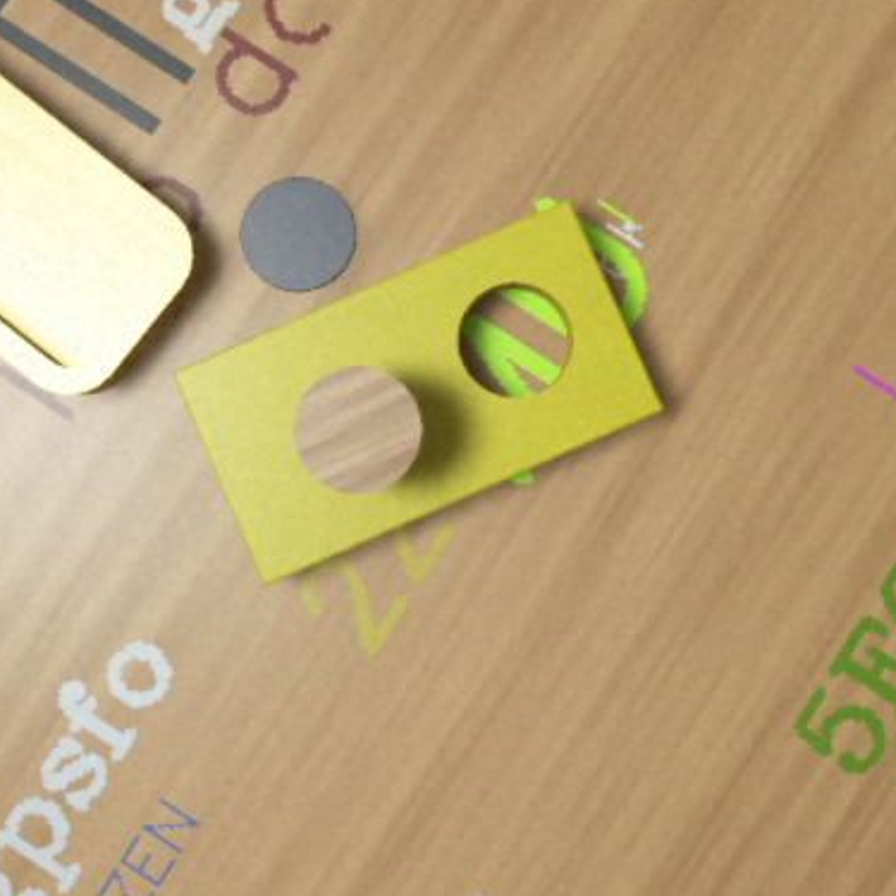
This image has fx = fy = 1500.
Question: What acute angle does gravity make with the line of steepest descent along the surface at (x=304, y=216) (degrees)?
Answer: 90 degrees

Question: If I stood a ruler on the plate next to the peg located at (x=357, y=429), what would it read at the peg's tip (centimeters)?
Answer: 2.5 centimeters

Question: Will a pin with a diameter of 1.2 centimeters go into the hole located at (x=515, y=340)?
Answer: Yes

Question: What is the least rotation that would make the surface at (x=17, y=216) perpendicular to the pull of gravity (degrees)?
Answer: 0 degrees

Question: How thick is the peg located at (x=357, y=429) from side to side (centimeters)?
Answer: 2.1 centimeters

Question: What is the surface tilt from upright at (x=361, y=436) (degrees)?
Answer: 90 degrees

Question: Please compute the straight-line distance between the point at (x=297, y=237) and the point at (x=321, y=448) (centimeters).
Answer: 5.5 centimeters

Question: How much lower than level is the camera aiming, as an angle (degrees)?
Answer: 89 degrees

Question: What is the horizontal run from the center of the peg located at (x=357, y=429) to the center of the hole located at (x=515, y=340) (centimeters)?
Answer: 3.1 centimeters

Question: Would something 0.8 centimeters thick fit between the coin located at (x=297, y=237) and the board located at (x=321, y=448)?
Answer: No

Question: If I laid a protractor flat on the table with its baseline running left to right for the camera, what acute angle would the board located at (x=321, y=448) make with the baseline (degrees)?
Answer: 24 degrees

